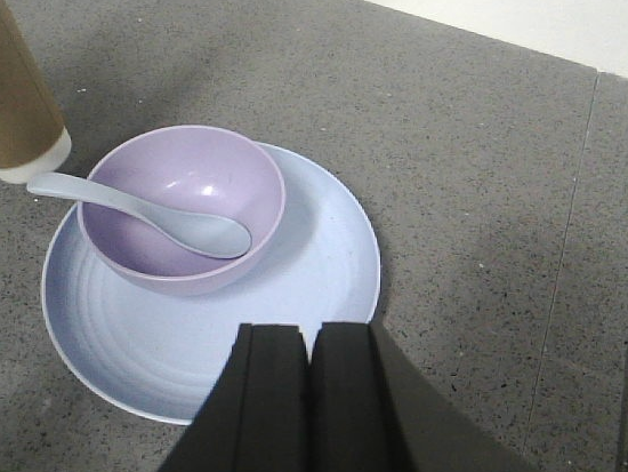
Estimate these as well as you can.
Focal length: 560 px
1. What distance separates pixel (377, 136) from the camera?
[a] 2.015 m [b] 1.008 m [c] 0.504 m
[c]
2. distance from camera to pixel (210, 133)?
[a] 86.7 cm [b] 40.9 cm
[b]
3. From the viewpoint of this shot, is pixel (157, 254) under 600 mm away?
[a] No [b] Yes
[b]
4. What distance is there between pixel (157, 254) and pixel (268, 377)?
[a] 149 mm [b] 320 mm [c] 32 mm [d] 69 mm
[b]
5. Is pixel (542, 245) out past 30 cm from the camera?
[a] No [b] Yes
[b]
